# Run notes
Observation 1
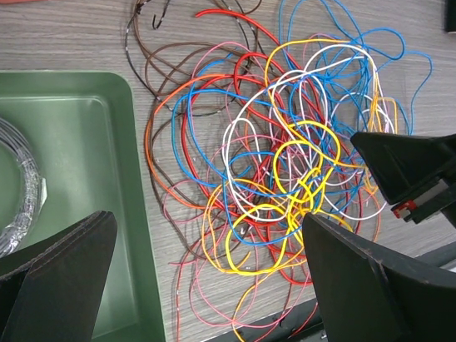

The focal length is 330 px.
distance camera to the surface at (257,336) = 13.6 inches
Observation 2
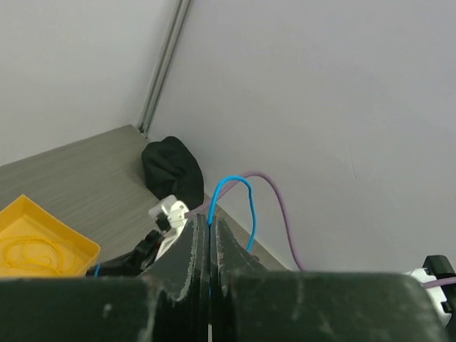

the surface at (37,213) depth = 25.9 inches
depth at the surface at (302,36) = 28.0 inches
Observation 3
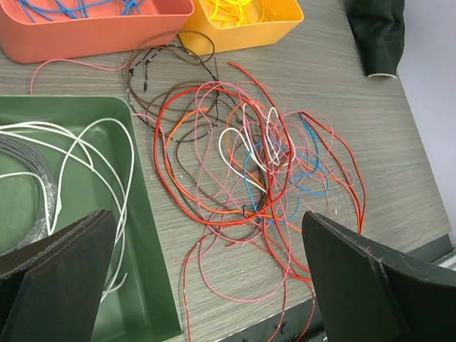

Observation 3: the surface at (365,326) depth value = 3.5 inches
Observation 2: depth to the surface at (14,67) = 24.1 inches
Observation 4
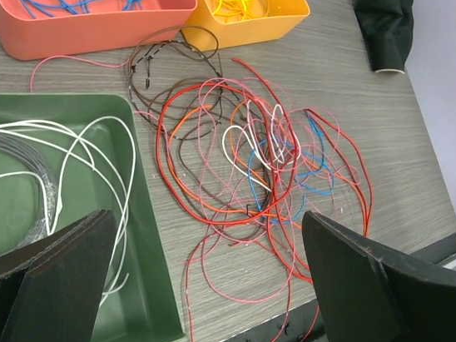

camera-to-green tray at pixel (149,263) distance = 10.6 inches
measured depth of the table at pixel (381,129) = 23.4 inches
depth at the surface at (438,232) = 24.0 inches
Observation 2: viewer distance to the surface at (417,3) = 23.2 inches
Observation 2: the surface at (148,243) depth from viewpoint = 16.7 inches
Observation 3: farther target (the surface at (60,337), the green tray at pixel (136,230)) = The green tray at pixel (136,230)
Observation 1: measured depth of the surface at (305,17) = 14.5 inches
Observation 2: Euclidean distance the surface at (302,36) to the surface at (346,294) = 29.8 inches
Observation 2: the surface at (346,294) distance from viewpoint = 1.3 inches
